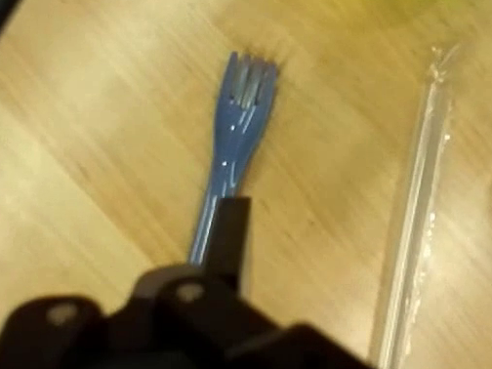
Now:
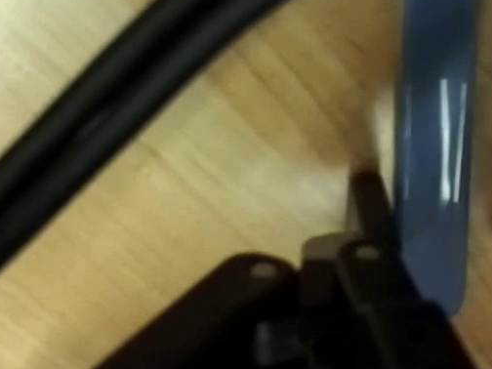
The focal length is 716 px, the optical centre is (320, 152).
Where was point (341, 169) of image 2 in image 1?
hidden
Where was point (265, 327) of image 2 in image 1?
on the gripper
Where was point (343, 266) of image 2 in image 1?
on the gripper
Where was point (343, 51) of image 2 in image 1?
hidden
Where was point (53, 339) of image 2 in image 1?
out of view
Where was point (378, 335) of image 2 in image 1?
on the gripper
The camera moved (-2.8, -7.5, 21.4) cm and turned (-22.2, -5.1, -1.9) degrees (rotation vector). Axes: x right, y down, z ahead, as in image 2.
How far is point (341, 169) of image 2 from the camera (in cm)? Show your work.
Same point in image 1: hidden, so can't triangulate
Depth ≈ 17.0 cm
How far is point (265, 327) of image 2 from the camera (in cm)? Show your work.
Same point in image 1: it moves with the camera, so can't triangulate
Depth ≈ 11.2 cm
